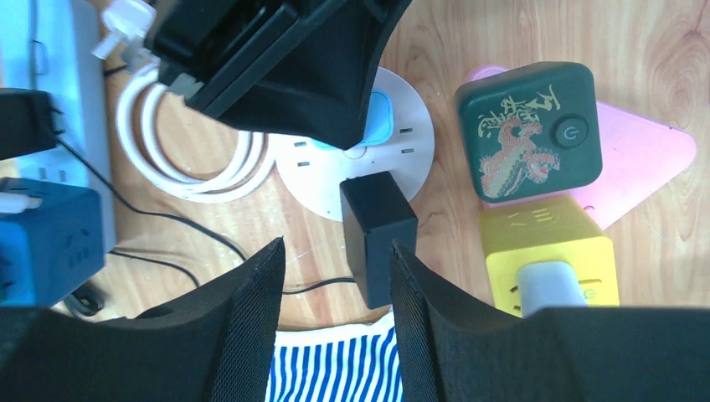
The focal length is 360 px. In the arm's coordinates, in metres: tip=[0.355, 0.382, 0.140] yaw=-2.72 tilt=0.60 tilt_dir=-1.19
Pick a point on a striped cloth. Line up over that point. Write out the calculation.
Striped cloth: pixel (333, 363)
Going straight down, the gripper lands at: (338, 202)
Error right in the image ≈ -0.006 m
Error up in the image ≈ -0.152 m
Image right, in the arm's axes = (cos(yaw), sin(yaw)) = (cos(-2.72), sin(-2.72)) = (-0.912, -0.409)
Image up, in the arm's axes = (-sin(yaw), cos(yaw)) = (0.409, -0.912)
Move = error right × image right + error up × image up = -0.006 × (-0.912, -0.409) + (-0.152) × (0.409, -0.912) = (-0.057, 0.141) m
Goal = tip + move = (0.355, 0.382) + (-0.057, 0.141) = (0.298, 0.523) m
Distance to move = √((-0.057)² + 0.141²) = 0.152 m
Lined up before moving (within 0.02 m)? 0.152 ≥ 0.02, so no
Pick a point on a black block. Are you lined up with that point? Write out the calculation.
Black block: pixel (378, 213)
Going straight down, the gripper lands at: (338, 202)
Error right in the image ≈ 0.021 m
Error up in the image ≈ 0.002 m
Image right, in the arm's axes = (cos(yaw), sin(yaw)) = (cos(-2.72), sin(-2.72)) = (-0.912, -0.409)
Image up, in the arm's axes = (-sin(yaw), cos(yaw)) = (0.409, -0.912)
Move = error right × image right + error up × image up = 0.021 × (-0.912, -0.409) + 0.002 × (0.409, -0.912) = (-0.018, -0.010) m
Goal = tip + move = (0.355, 0.382) + (-0.018, -0.010) = (0.337, 0.372) m
Distance to move = √((-0.018)² + (-0.010)²) = 0.021 m
Lined up (within 0.02 m)? 0.021 ≥ 0.02, so no
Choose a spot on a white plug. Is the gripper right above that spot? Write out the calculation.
White plug: pixel (129, 27)
Going straight down, the gripper lands at: (338, 202)
Error right in the image ≈ -0.117 m
Error up in the image ≈ 0.098 m
Image right, in the arm's axes = (cos(yaw), sin(yaw)) = (cos(-2.72), sin(-2.72)) = (-0.912, -0.409)
Image up, in the arm's axes = (-sin(yaw), cos(yaw)) = (0.409, -0.912)
Move = error right × image right + error up × image up = -0.117 × (-0.912, -0.409) + 0.098 × (0.409, -0.912) = (0.147, -0.042) m
Goal = tip + move = (0.355, 0.382) + (0.147, -0.042) = (0.502, 0.340) m
Distance to move = √(0.147² + (-0.042)²) = 0.153 m
Lined up (within 0.02 m)? 0.153 ≥ 0.02, so no
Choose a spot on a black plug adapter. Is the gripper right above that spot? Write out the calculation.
Black plug adapter: pixel (28, 133)
Going straight down, the gripper lands at: (338, 202)
Error right in the image ≈ -0.175 m
Error up in the image ≈ 0.040 m
Image right, in the arm's axes = (cos(yaw), sin(yaw)) = (cos(-2.72), sin(-2.72)) = (-0.912, -0.409)
Image up, in the arm's axes = (-sin(yaw), cos(yaw)) = (0.409, -0.912)
Move = error right × image right + error up × image up = -0.175 × (-0.912, -0.409) + 0.040 × (0.409, -0.912) = (0.176, 0.035) m
Goal = tip + move = (0.355, 0.382) + (0.176, 0.035) = (0.531, 0.417) m
Distance to move = √(0.176² + 0.035²) = 0.179 m
Lined up (within 0.02 m)? 0.179 ≥ 0.02, so no
